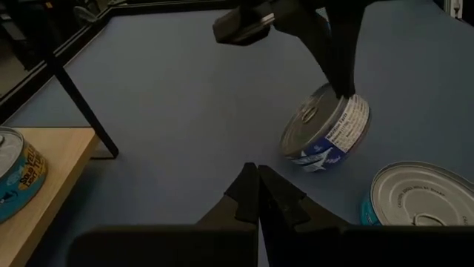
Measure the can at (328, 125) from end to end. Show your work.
Physical size ≈ 7.1 cm
Edges: (298, 165), (351, 96)
Size in pixels = sqrt((351 - 298)^2 + (165 - 96)^2) = 87 px
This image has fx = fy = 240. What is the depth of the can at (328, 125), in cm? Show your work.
Distance = focal length * physical size / size in pixels = 240 * 7.1 / 87 = 19.6 cm
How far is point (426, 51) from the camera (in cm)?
38.2
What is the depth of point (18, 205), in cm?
18.8
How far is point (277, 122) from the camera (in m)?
0.299
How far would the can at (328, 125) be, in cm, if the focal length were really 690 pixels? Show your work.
Distance = focal length * physical size / size in pixels = 690 * 7.1 / 87 = 56.3 cm
